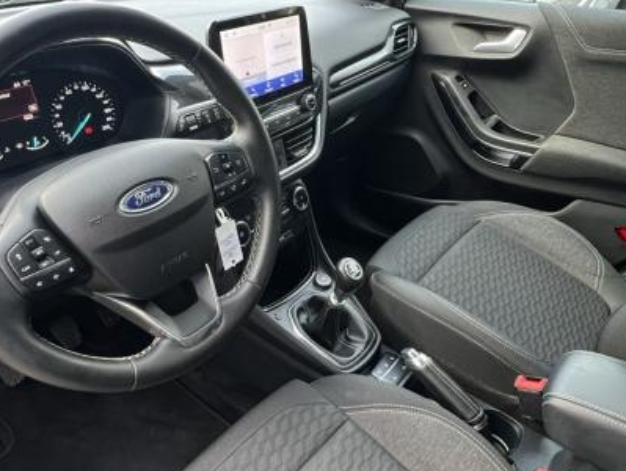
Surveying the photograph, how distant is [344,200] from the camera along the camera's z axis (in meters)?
2.35

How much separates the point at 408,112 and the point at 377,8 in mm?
381

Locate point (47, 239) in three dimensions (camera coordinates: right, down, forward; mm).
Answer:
(-357, 5, 861)

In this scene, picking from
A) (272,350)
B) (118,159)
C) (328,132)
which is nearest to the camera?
(118,159)

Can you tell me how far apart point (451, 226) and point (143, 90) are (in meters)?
0.84

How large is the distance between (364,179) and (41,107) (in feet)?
4.72

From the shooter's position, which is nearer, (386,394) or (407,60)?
(386,394)

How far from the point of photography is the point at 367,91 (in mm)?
1979

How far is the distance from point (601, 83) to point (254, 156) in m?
1.32

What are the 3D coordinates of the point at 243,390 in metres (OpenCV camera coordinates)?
(-0.17, 0.38, 1.58)

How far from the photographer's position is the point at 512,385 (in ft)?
4.28

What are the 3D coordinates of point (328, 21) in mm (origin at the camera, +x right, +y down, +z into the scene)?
(45, -628, 1895)

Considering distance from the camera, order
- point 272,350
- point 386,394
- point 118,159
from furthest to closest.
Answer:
point 272,350, point 386,394, point 118,159

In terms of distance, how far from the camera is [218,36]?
4.44 ft

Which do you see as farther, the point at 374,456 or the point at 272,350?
the point at 272,350

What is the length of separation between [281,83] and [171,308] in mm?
718

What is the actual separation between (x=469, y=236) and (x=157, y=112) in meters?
0.84

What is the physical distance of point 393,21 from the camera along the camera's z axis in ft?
6.77

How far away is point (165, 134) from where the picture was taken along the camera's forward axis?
124 cm

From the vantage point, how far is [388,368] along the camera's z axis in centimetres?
164

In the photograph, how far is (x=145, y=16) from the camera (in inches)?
36.8

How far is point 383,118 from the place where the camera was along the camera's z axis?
2.31 metres

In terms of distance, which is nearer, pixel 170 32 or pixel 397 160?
pixel 170 32
